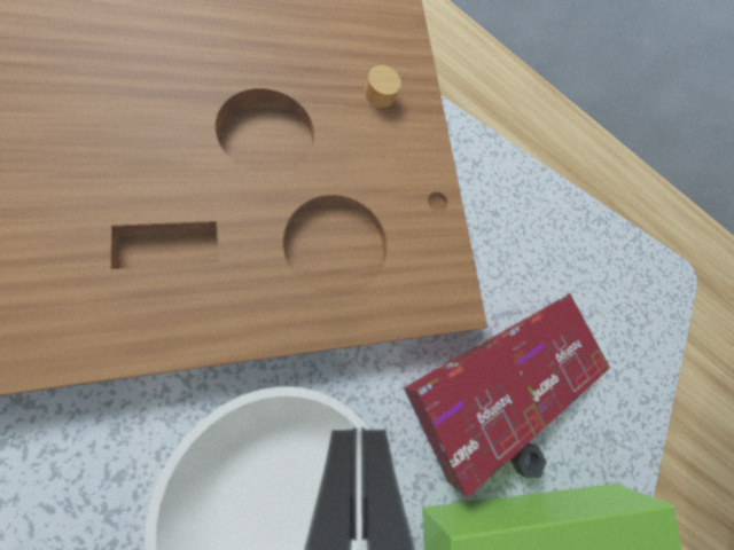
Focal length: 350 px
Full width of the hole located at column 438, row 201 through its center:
1.0 cm
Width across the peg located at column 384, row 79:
1.6 cm
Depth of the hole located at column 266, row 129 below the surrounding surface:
0.9 cm
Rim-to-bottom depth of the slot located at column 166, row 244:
0.7 cm
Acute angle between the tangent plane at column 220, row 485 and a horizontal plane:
8°
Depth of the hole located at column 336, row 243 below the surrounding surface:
0.7 cm
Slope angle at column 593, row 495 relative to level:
90°
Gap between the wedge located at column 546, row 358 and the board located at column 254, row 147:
0.7 cm
